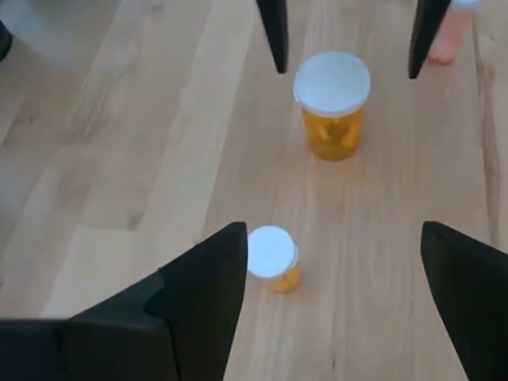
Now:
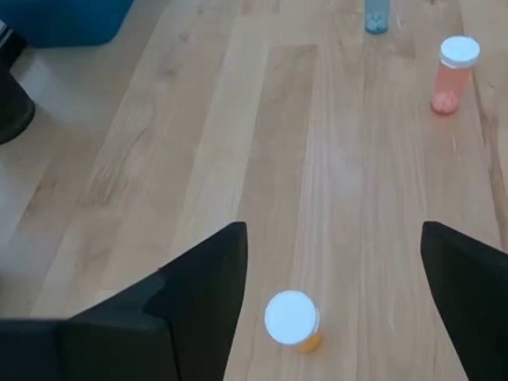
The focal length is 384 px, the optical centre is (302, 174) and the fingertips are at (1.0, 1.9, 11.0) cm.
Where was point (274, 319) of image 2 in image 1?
[254, 251]
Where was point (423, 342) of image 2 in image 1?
[401, 288]
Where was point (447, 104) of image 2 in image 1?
[443, 53]
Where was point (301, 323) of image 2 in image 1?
[280, 259]
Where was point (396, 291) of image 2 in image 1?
[378, 238]
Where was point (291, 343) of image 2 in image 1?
[268, 277]
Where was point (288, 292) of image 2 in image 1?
[270, 227]
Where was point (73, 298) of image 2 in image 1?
[52, 233]
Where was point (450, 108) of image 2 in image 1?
[447, 57]
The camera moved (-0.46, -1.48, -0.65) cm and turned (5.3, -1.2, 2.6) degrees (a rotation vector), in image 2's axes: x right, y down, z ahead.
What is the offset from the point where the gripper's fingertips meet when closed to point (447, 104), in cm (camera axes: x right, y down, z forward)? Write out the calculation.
In image 1: (443, 53)
Lens distortion: small
Corrected for the turn = (443, 53) rotated by (-5.3, 1.2, -2.6) degrees = (444, 84)
Parallax in y = 84 − 104 = -20 px
Pixels from centre = 84 − 174 = -90 px
Depth = (focal length × move down − pixels from centre × move ahead) ÷ parallax = (384 × (-1.48) − (-90) × (-0.65)) ÷ (-20) = (-568.32 − 58.5) ÷ (-20) = -626.82 ÷ (-20) = 31.3 cm
Right of the camera = (x − centre x) × depth ÷ focal length = (447 − 302) × 31.3 ÷ 384 = 11.8 cm
Down from the camera = (y − centre y) × depth ÷ focal length = (104 − 174) × 31.3 ÷ 384 = -5.7 cm
Offset = (right, down, depth) − fingertips = (11.8, -5.7, 31.3) − (1.0, 1.9, 11.0) = (10.8, -7.6, 20.3) cm
Between the fingers? no
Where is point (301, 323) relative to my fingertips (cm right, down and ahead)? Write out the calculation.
In image 1: (280, 259)
Lens distortion: small
Corrected for the turn = (280, 259) rotated by (-5.3, 1.2, -2.6) degrees = (292, 298)
Parallax in y = 298 − 323 = -25 px
Pixels from centre = 298 − 174 = 124 px
Depth = (focal length × move down − pixels from centre × move ahead) ÷ parallax = (384 × (-1.48) − 124 × (-0.65)) ÷ (-25) = (-568.32 − (-80.6)) ÷ (-25) = -487.72 ÷ (-25) = 19.5 cm
Right of the camera = (x − centre x) × depth ÷ focal length = (301 − 302) × 19.5 ÷ 384 = -0.1 cm
Down from the camera = (y − centre y) × depth ÷ focal length = (323 − 174) × 19.5 ÷ 384 = 7.6 cm
Offset = (right, down, depth) − fingertips = (-0.1, 7.6, 19.5) − (1.0, 1.9, 11.0) = (-1.1, 5.7, 8.5) cm
Between the fingers? no
